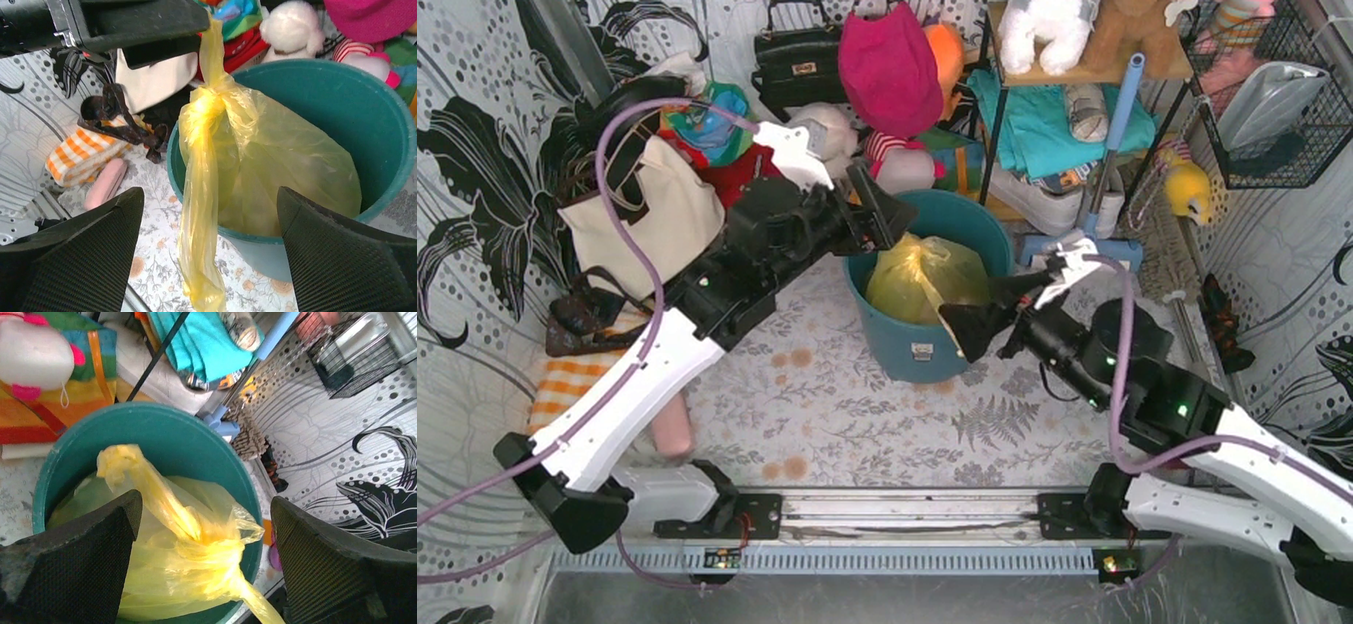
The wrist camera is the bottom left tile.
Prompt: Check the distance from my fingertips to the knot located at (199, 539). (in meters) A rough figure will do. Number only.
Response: 0.05

